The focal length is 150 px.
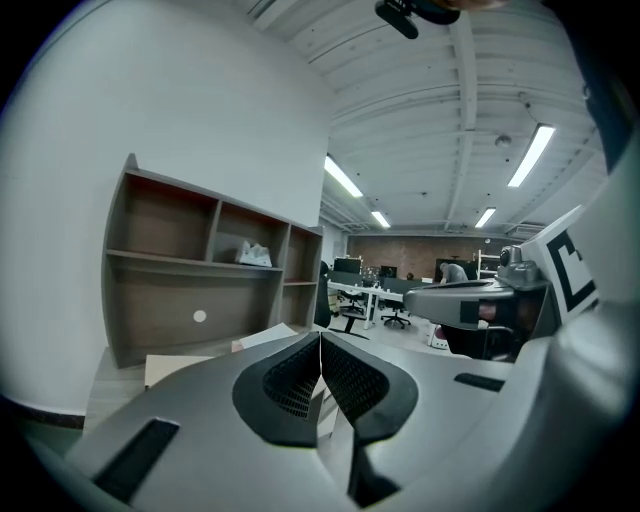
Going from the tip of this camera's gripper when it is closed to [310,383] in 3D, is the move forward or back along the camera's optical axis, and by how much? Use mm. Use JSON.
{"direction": "back", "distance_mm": 25}

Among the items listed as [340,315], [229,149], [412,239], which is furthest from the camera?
[412,239]

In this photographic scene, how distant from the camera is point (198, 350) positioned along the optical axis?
42.8 cm

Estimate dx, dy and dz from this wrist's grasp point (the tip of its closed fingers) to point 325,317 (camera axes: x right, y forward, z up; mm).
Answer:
(58, 1312, -530)

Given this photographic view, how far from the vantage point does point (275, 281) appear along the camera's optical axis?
2.221 feet

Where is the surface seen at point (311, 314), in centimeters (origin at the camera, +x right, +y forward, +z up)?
(-4.2, 84.9, -33.0)

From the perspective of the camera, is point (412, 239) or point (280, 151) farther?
point (412, 239)

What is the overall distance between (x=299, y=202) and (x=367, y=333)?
7.776ft

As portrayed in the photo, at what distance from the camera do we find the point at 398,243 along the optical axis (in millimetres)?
4537

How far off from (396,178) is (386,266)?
114.35 inches

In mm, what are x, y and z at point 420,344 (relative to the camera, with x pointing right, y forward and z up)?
(1572, 1895, -1340)

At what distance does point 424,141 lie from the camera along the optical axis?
1495 mm

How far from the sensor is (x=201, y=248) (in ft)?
1.601

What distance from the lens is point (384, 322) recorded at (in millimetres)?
2753

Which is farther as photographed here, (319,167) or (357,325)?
(357,325)

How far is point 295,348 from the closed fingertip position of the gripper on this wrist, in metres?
0.037

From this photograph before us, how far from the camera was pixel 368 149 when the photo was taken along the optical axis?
193.2cm

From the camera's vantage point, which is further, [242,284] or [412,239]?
[412,239]

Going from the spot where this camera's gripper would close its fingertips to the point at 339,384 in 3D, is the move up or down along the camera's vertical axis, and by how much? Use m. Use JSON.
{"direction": "down", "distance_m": 0.024}

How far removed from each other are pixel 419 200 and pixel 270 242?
3599 millimetres

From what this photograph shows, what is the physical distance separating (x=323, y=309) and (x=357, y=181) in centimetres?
256.7

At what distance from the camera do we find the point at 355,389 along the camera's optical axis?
0.210 feet

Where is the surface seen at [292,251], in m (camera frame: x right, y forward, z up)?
(-0.150, 0.859, 0.037)

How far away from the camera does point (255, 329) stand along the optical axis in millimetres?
685

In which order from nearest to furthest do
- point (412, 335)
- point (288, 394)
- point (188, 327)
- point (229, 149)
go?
point (288, 394)
point (188, 327)
point (229, 149)
point (412, 335)

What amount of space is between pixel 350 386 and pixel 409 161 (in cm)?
285.9

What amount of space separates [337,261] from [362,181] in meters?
1.717
